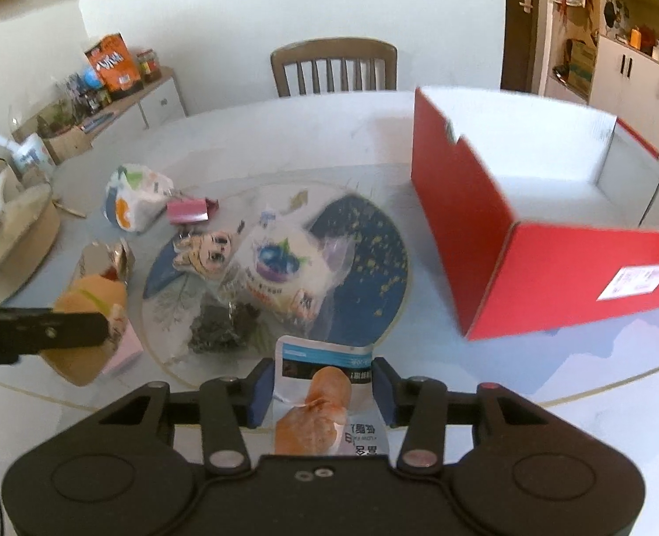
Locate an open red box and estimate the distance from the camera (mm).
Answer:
(548, 269), 158 mm

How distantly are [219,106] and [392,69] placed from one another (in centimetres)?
70.4

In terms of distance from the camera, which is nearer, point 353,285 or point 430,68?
point 353,285

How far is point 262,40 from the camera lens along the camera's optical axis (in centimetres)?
99.2

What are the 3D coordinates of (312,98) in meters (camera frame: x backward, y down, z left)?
(-0.573, -0.326, 0.032)

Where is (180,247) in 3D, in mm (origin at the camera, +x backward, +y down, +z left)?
(-277, -20, 135)

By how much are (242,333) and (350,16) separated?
119.2 cm

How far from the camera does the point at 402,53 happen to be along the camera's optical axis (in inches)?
40.44

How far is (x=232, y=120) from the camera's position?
21.69 inches

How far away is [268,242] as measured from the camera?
23.9cm

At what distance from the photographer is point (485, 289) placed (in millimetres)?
176

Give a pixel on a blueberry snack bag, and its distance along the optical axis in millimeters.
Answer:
(279,269), 229 millimeters

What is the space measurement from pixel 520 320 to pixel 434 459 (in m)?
0.183

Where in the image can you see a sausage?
[323, 410]

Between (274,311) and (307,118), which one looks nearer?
(274,311)

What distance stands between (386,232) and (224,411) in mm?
250

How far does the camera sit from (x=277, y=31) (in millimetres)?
969

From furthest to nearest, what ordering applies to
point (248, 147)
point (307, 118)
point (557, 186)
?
point (307, 118), point (248, 147), point (557, 186)

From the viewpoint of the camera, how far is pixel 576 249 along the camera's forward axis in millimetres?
143

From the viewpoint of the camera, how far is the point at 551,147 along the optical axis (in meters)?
0.310
